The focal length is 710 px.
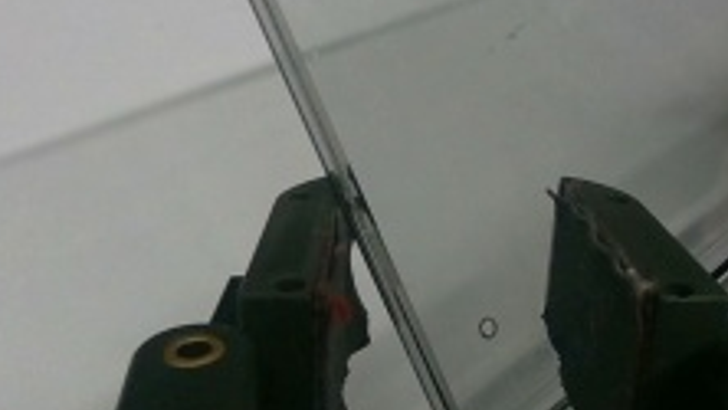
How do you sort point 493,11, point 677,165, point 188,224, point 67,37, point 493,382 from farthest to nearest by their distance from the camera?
point 67,37
point 188,224
point 677,165
point 493,11
point 493,382

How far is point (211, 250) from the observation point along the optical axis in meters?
0.18

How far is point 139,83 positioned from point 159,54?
0.055 feet

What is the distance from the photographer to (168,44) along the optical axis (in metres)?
0.24

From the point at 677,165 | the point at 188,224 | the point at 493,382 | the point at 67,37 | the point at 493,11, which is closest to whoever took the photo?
the point at 493,382

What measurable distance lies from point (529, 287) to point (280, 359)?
54 millimetres

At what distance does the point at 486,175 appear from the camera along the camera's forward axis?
0.388ft

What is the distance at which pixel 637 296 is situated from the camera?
7.3 cm

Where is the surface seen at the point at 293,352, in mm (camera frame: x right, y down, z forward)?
(-7, 15, 75)

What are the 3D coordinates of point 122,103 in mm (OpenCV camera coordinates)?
(-71, -30, 214)

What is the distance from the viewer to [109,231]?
0.18 meters

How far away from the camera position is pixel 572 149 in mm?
133

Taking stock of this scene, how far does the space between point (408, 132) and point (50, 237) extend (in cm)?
10.7

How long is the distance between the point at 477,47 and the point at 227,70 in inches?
4.90

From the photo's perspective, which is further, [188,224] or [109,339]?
[188,224]

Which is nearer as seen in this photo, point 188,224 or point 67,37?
point 188,224

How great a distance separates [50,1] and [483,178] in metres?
0.19

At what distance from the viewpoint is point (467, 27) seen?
0.12 meters

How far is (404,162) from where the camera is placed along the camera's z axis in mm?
110

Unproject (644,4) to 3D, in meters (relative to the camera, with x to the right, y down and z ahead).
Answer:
(0.063, -0.045, 0.159)

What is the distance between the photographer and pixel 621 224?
88 mm

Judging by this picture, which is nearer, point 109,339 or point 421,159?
point 421,159

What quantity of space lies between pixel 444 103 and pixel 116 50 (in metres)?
0.15
